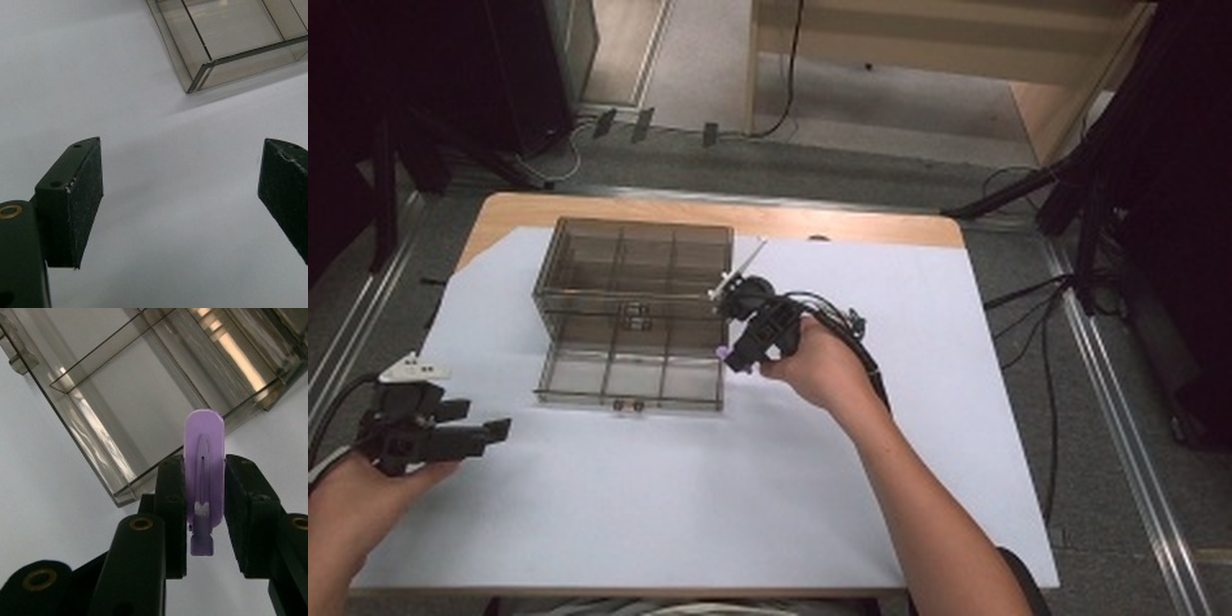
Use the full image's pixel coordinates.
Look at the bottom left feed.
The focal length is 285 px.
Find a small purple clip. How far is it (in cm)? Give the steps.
Location: (205, 464)
Endpoints: (202, 410), (207, 555)
Size in pixels = sqrt((207 - 202)**2 + (555 - 410)**2) = 145 px
Actual size ~ 4.5 cm
Depth = focal length * actual size / size in pixels = 285 * 4.5 / 145 = 8.8 cm
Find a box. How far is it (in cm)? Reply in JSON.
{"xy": [122, 405], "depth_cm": 16.9}
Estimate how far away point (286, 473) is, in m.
0.158
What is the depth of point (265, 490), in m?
0.077
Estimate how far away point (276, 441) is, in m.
0.159
